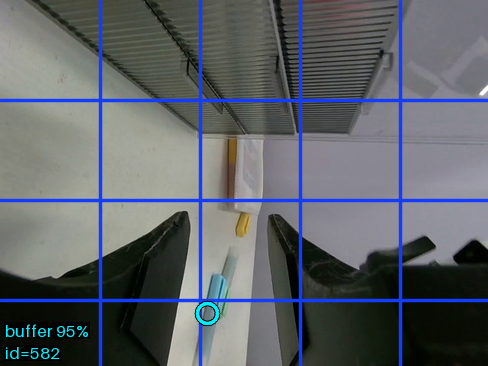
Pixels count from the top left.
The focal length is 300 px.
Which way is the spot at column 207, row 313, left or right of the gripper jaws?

left

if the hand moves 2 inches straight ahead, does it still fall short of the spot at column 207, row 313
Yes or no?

No.

